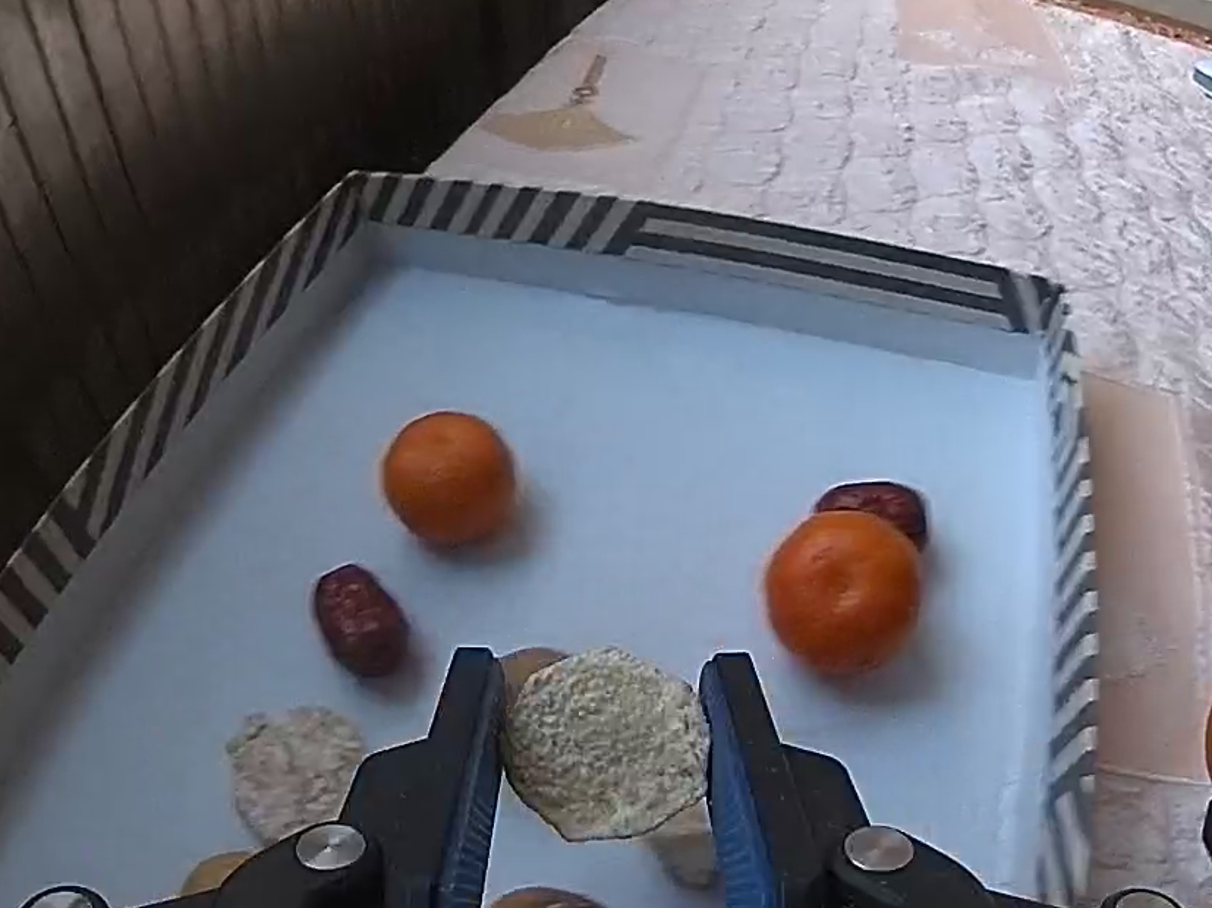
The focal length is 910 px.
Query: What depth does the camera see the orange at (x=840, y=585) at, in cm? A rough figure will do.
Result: ~17 cm
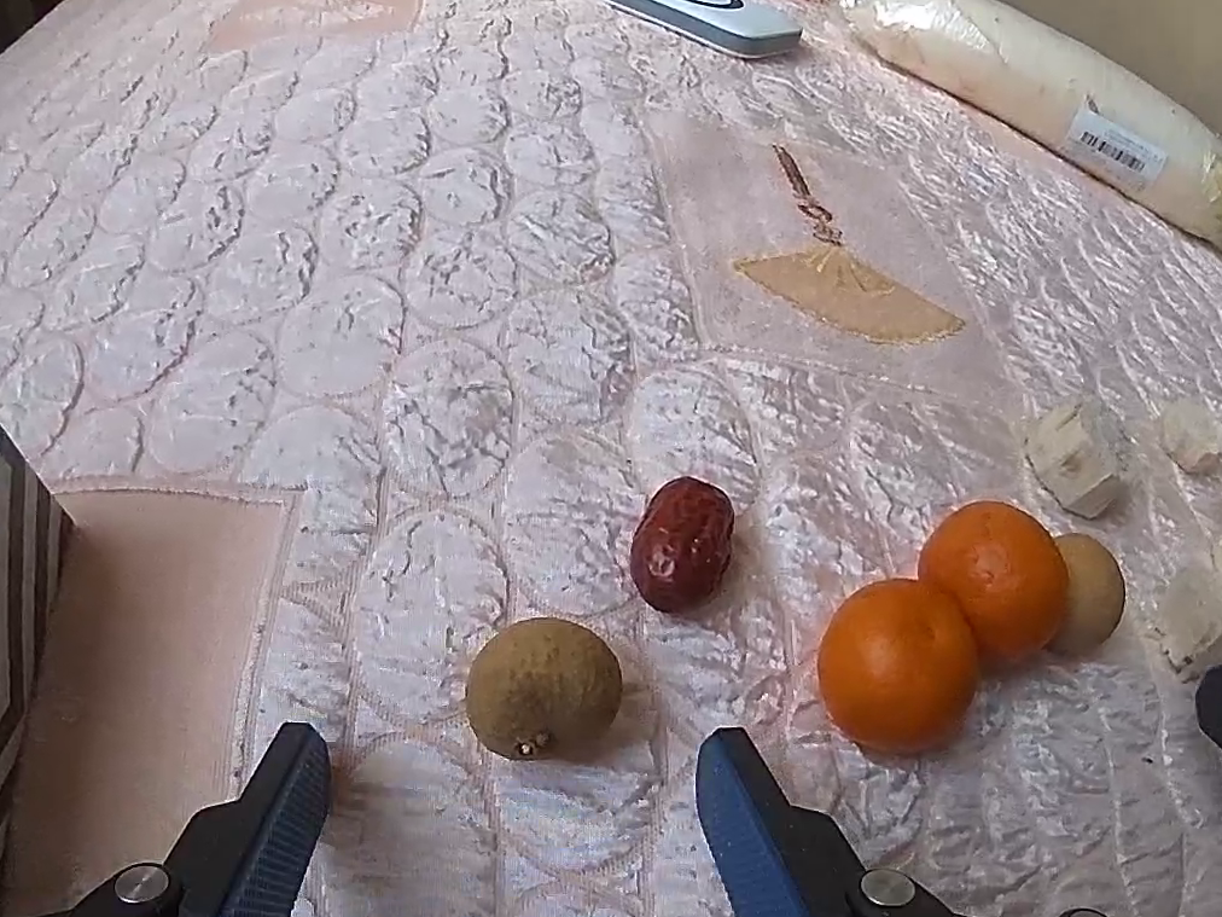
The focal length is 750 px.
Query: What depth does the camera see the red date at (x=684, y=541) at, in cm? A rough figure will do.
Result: ~13 cm
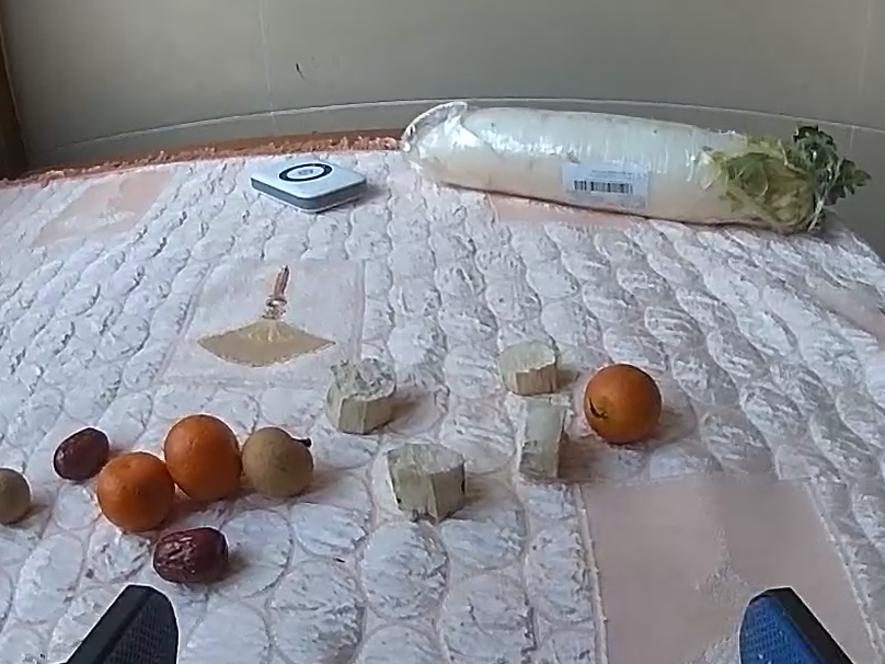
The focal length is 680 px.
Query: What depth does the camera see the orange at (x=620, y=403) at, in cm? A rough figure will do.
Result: ~27 cm
